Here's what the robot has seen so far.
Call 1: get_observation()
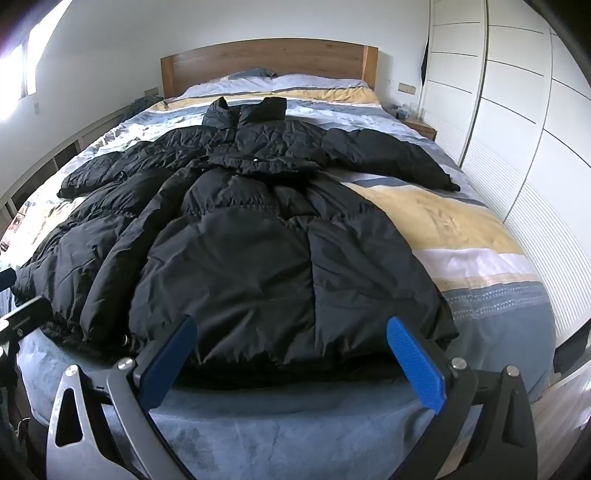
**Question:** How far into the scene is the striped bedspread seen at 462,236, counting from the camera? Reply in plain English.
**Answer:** Along the camera's viewing axis, the striped bedspread seen at 462,236 is 0.323 m out.

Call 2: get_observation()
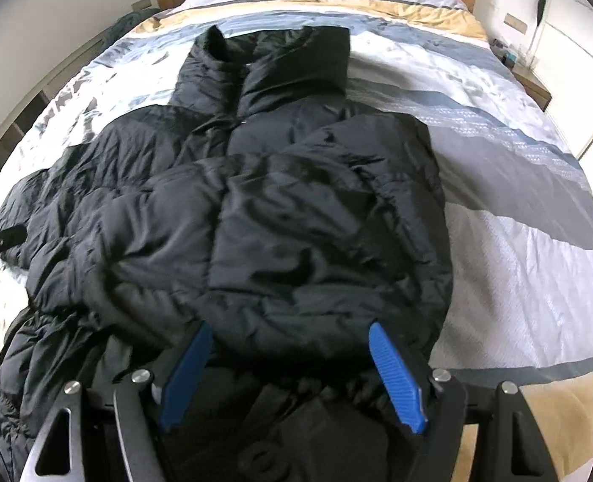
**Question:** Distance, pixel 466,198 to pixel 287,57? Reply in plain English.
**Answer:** A straight line from pixel 466,198 to pixel 287,57 would be 0.291 m long.

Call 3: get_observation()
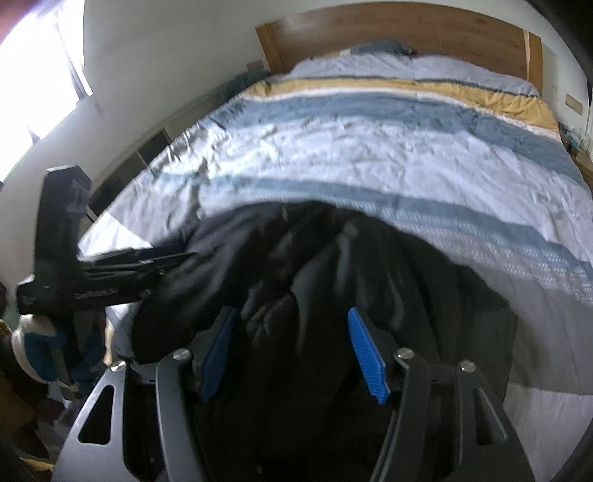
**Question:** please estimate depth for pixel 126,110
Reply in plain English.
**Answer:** Pixel 126,110 sits 0.988 m from the camera.

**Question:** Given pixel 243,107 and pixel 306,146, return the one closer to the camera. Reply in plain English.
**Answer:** When pixel 243,107 and pixel 306,146 are compared by distance to the camera, the closer is pixel 306,146.

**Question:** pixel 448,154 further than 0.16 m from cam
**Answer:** Yep

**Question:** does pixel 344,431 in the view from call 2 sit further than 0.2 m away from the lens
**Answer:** Nope

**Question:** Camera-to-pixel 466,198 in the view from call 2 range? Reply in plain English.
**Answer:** The distance between the lens and pixel 466,198 in the view from call 2 is 0.262 m.

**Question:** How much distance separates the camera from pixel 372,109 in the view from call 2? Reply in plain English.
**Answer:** The estimated depth of pixel 372,109 in the view from call 2 from the camera is 0.266 m.

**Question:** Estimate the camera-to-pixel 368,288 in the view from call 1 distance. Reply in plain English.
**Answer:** The camera is separated from pixel 368,288 in the view from call 1 by 0.179 m.

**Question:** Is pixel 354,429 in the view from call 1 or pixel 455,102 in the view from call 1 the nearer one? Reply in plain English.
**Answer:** In the comparison between pixel 354,429 in the view from call 1 and pixel 455,102 in the view from call 1, the closer to the camera is pixel 354,429 in the view from call 1.

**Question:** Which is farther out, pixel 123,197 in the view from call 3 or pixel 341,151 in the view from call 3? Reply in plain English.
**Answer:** Of pixel 123,197 in the view from call 3 and pixel 341,151 in the view from call 3, the one with the larger depth is pixel 123,197 in the view from call 3.

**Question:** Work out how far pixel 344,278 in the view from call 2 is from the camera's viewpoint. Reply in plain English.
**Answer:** Pixel 344,278 in the view from call 2 lies at roughly 0.148 m from the camera.

